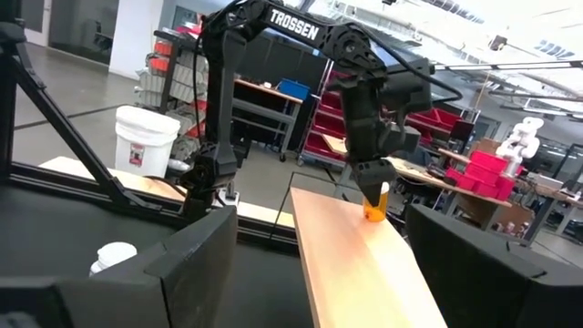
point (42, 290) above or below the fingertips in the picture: below
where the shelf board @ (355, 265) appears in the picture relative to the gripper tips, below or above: below
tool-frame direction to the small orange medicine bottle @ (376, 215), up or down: down
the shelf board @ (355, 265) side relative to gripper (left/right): right
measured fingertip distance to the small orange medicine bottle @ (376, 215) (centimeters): 44.2
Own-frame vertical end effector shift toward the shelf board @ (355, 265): down
